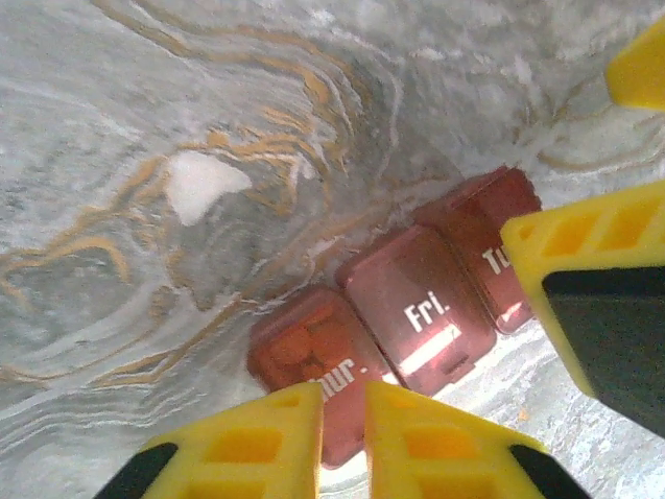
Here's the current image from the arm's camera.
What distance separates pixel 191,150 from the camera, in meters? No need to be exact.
That's 0.11 m.

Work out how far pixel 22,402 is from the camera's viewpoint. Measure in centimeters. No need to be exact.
Maybe 11 cm.

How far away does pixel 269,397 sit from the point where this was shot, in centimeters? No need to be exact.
Around 8 cm.

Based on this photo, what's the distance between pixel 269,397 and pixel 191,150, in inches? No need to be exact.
I'd say 3 in.

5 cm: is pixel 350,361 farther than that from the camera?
Yes.

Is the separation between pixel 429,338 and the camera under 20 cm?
Yes.

